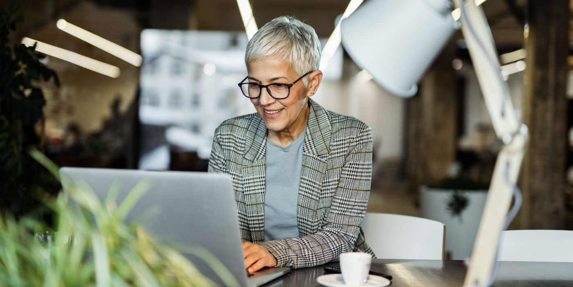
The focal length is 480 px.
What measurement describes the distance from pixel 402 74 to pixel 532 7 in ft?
14.6

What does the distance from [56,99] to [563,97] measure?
15.7 feet

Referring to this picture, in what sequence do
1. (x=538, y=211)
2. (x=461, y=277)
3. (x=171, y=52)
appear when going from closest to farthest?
(x=461, y=277) → (x=538, y=211) → (x=171, y=52)

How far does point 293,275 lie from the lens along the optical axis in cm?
112

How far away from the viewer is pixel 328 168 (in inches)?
64.0

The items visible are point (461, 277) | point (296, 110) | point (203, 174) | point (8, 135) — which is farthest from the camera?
point (8, 135)

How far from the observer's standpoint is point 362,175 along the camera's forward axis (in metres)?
1.56

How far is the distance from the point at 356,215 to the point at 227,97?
4120 millimetres

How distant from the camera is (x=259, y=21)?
539cm

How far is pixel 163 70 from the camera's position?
531 centimetres

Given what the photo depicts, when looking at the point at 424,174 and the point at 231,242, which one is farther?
the point at 424,174

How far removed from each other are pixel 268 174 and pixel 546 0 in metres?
3.96

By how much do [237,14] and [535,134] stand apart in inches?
130

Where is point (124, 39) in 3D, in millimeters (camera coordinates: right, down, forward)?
(-1725, -1101, 5168)

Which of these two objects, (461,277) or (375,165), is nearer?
(461,277)

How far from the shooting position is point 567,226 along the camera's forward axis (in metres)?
4.78

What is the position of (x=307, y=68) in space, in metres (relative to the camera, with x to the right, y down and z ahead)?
(0.07, -0.24, 1.59)

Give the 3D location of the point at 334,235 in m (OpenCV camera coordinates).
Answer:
(0.14, 0.27, 1.43)

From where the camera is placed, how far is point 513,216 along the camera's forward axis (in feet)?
2.01

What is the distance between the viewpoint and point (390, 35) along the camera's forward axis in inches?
31.2

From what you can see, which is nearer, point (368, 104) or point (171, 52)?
point (171, 52)

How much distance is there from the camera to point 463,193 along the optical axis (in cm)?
402

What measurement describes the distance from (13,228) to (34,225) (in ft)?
0.13
